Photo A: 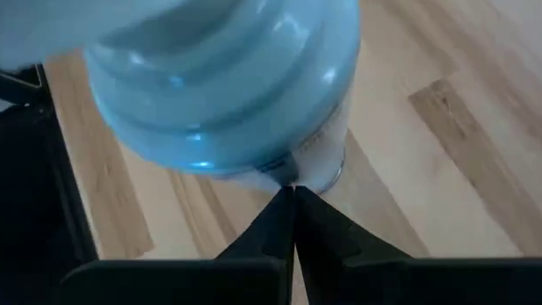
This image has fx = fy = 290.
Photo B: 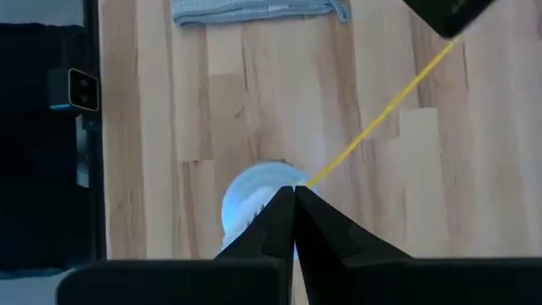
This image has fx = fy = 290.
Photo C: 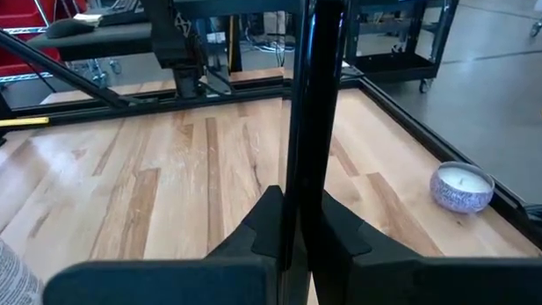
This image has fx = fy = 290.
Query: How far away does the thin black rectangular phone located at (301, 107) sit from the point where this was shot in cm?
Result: about 7.2 cm
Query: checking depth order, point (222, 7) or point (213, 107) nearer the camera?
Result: point (213, 107)
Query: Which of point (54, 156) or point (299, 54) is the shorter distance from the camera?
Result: point (299, 54)
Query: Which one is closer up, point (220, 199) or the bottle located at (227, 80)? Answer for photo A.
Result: the bottle located at (227, 80)
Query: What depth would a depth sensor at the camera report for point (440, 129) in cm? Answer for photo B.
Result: about 33.0 cm
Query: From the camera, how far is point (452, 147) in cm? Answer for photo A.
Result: about 19.5 cm
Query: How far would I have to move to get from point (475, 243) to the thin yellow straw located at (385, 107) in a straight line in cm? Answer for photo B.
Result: about 18.4 cm
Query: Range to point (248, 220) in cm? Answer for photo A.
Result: about 22.0 cm
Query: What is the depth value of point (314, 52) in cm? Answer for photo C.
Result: about 6.7 cm
